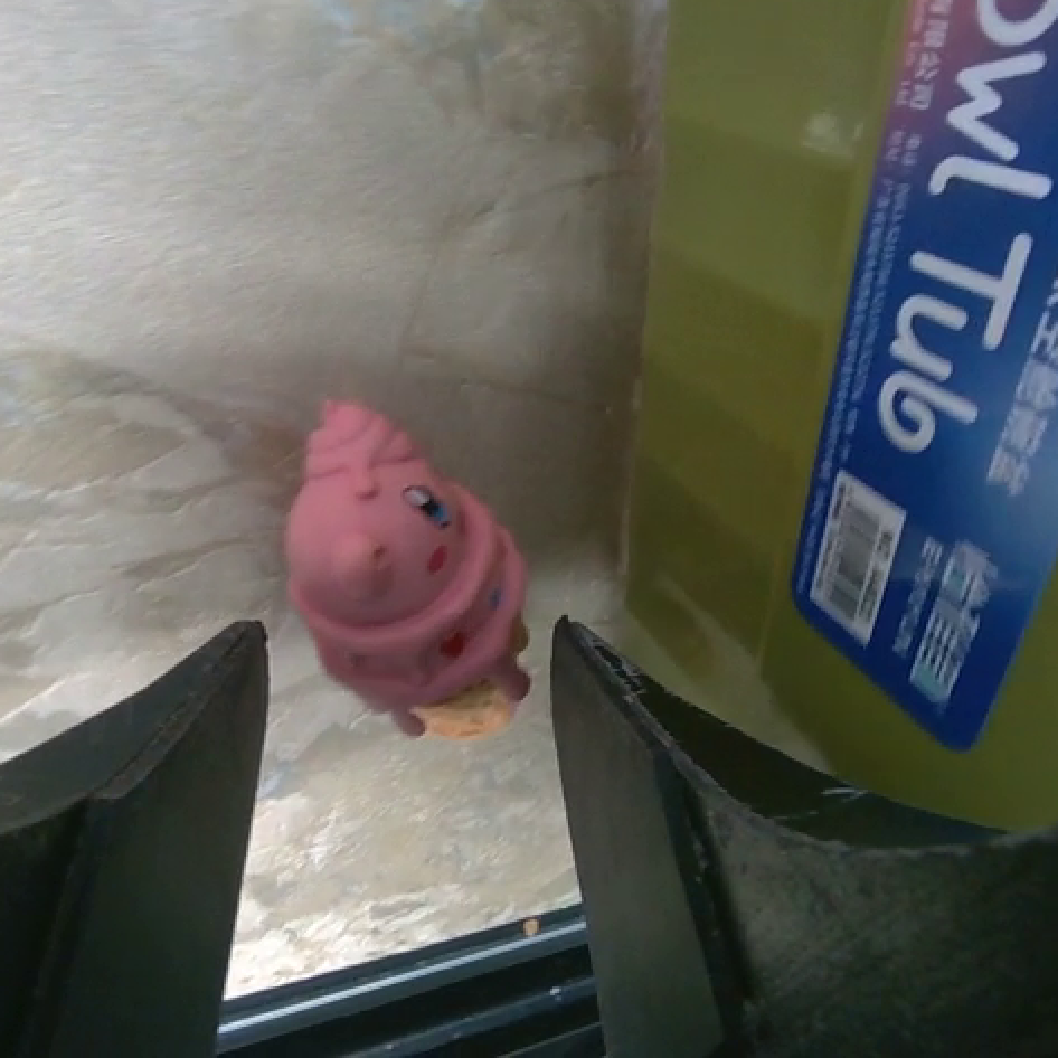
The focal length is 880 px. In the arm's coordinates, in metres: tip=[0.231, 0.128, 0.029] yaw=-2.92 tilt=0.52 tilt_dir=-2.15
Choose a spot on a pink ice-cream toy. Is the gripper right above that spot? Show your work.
Pink ice-cream toy: at (405, 575)
Going straight down, the gripper lands at: (407, 640)
Offset right in the picture ~ -0.005 m
Offset up in the picture ~ 0.023 m
Picture right, in the arm's axes = (cos(yaw), sin(yaw)) = (cos(-2.92), sin(-2.92)) = (-0.976, -0.220)
Picture up, in the arm's axes = (-sin(yaw), cos(yaw)) = (0.220, -0.976)
Move = offset right * picture right + offset up * picture up = -0.005 * (-0.976, -0.220) + 0.023 * (0.220, -0.976) = (0.010, -0.021) m
Goal = tip + move = (0.231, 0.128) + (0.010, -0.021) = (0.241, 0.107) m
Distance to move = sqrt(0.010**2 + (-0.021)**2) = 0.023 m
Lined up (within 0.02 m)? 0.023 >= 0.02, so no
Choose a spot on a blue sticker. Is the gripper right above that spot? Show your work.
Blue sticker: at (967, 426)
Going straight down, the gripper lands at: (407, 640)
Offset right in the picture ~ 0.029 m
Offset up in the picture ~ 0.060 m
Picture right, in the arm's axes = (cos(yaw), sin(yaw)) = (cos(-2.92), sin(-2.92)) = (-0.976, -0.220)
Picture up, in the arm's axes = (-sin(yaw), cos(yaw)) = (0.220, -0.976)
Move = offset right * picture right + offset up * picture up = 0.029 * (-0.976, -0.220) + 0.060 * (0.220, -0.976) = (-0.015, -0.065) m
Goal = tip + move = (0.231, 0.128) + (-0.015, -0.065) = (0.216, 0.063) m
Distance to move = sqrt((-0.015)**2 + (-0.065)**2) = 0.067 m
Lined up (within 0.02 m)? 0.067 >= 0.02, so no
